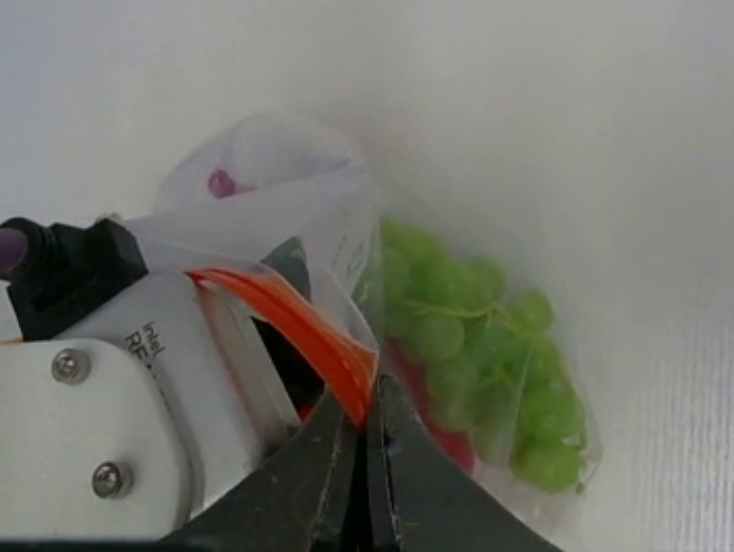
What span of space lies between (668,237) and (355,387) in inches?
9.43

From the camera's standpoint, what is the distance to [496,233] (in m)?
0.34

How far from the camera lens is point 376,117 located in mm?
361

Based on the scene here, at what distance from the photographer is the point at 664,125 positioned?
1.095ft

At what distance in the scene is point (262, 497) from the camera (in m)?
0.09

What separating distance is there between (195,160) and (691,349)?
0.23 m

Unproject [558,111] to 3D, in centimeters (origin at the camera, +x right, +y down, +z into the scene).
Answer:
(8.2, -7.0, 34.4)

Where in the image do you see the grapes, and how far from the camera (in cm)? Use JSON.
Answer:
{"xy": [480, 343], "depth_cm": 31.2}

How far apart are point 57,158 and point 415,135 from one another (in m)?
0.17

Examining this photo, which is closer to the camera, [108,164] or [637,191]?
[637,191]

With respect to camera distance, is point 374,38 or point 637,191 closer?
point 637,191

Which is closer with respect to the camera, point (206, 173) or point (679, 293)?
point (679, 293)

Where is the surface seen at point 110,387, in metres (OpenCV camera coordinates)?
(-0.041, 0.018, 0.132)

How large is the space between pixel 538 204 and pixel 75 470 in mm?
250

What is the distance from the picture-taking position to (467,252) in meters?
0.34

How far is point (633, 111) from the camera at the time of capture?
33.7 centimetres

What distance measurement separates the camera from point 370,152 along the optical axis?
359 millimetres

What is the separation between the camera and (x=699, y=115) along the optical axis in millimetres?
331
